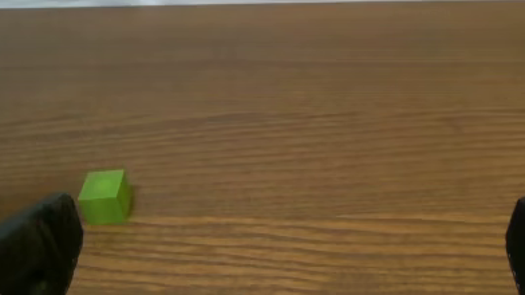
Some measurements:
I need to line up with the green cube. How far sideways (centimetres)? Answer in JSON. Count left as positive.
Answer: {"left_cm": 12.8}
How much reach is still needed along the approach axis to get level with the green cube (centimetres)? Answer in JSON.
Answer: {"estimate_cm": 15.2}
